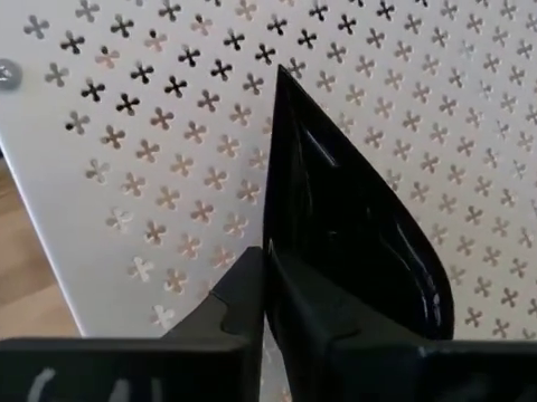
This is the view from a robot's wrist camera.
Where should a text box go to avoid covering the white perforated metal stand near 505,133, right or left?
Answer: left
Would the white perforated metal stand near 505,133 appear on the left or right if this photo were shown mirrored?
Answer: left
